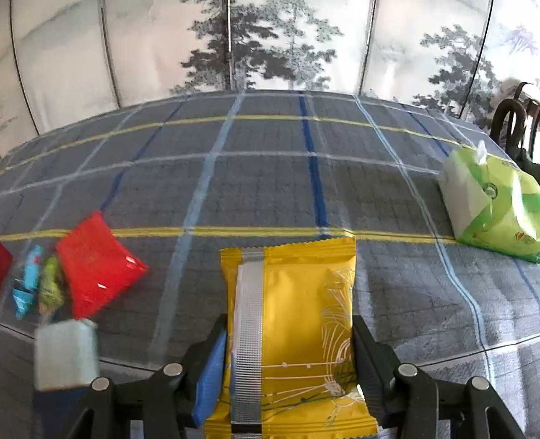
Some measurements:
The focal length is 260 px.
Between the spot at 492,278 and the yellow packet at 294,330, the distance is 19 cm.
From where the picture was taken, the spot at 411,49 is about 72 cm away.
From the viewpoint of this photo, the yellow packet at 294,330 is 10 cm away.
